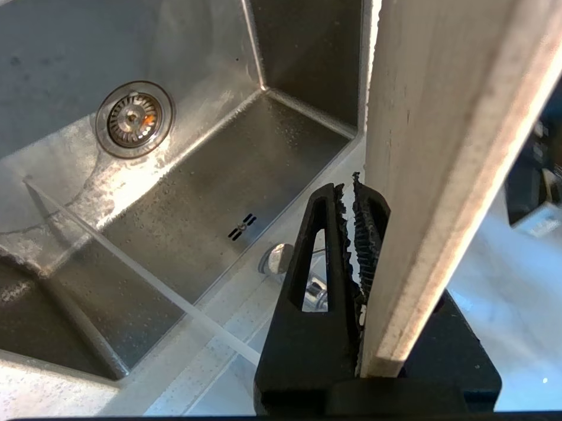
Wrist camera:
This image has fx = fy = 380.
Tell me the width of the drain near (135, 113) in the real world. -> 0.116 m
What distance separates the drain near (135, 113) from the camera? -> 0.531 m
